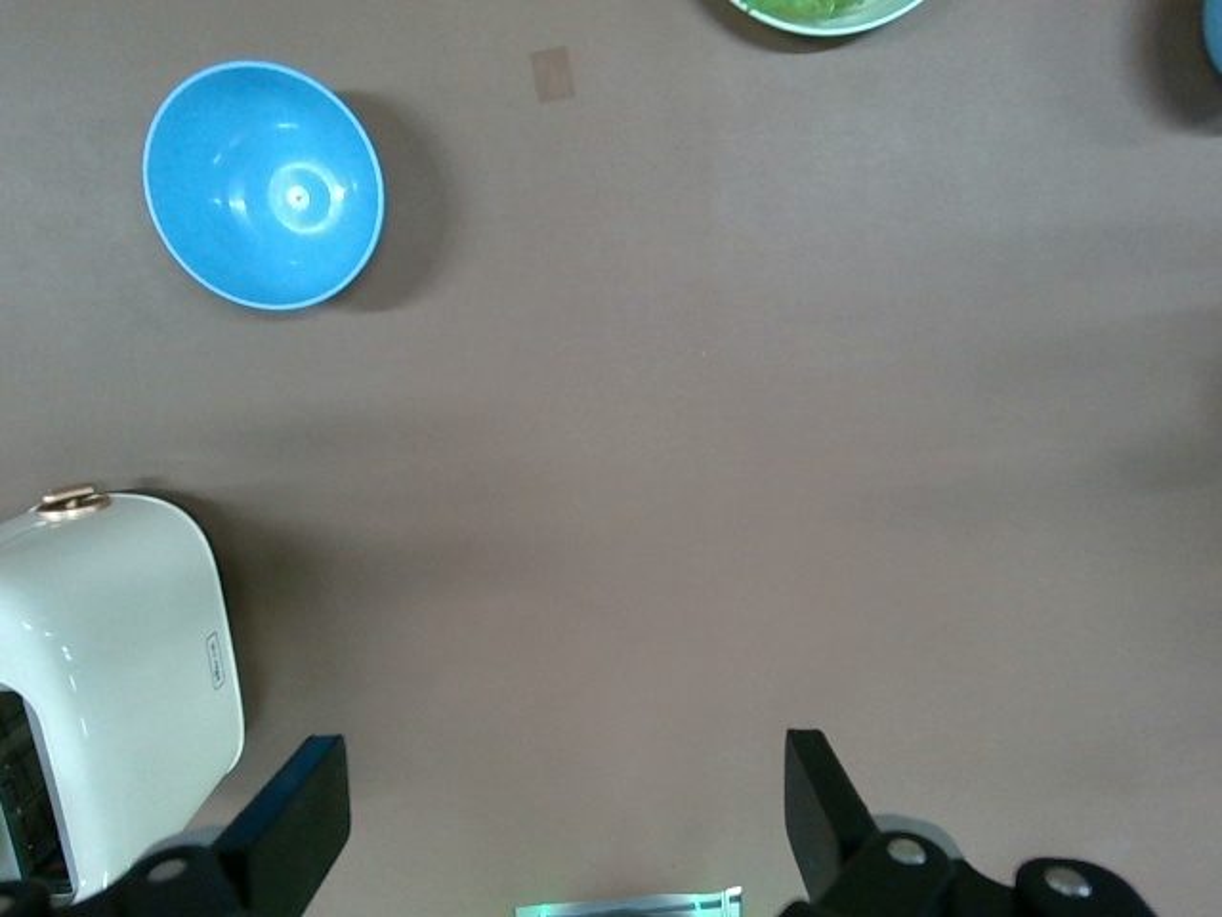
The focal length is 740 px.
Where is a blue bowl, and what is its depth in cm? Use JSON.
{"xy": [264, 195], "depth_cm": 46.3}
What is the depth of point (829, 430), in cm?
52.8
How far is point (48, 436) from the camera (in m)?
0.51
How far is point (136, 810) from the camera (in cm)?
43.5
